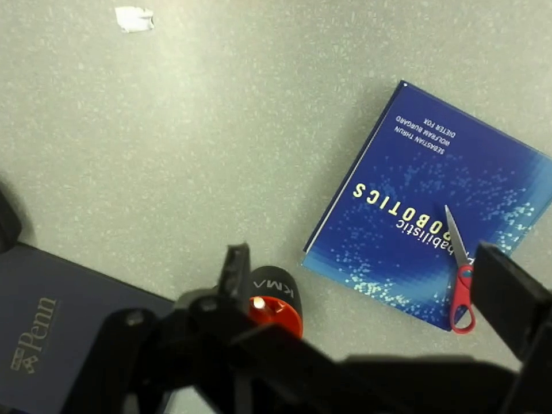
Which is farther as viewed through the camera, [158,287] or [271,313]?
[158,287]

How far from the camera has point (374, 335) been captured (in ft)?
1.895

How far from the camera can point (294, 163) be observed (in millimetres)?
501

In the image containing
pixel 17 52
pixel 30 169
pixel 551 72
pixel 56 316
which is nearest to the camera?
pixel 551 72

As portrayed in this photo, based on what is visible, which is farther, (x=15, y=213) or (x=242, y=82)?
(x=15, y=213)

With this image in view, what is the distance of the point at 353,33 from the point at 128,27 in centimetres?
24.4

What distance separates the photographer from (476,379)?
0.090 metres

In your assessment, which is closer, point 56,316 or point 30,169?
point 30,169

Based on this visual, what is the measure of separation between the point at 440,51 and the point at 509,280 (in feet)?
1.230

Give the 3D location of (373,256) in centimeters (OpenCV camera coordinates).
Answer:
(11.5, 5.8, 49.6)

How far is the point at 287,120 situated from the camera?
1.588 ft

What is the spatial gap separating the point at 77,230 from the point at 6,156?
12.3 centimetres

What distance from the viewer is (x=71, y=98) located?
496 millimetres

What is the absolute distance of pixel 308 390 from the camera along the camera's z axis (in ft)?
0.259

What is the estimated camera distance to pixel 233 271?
136mm

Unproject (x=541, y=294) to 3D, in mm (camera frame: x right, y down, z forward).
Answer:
(79, 26, 125)

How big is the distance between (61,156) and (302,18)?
0.332m

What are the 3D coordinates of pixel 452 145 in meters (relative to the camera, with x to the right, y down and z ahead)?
(0.187, -0.065, 0.445)

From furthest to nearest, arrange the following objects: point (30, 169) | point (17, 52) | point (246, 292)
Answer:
point (30, 169), point (17, 52), point (246, 292)

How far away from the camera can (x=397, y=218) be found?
0.477m

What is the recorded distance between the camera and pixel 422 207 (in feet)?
1.544

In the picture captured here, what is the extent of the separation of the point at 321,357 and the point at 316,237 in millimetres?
409

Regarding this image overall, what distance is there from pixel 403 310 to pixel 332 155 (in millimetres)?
210
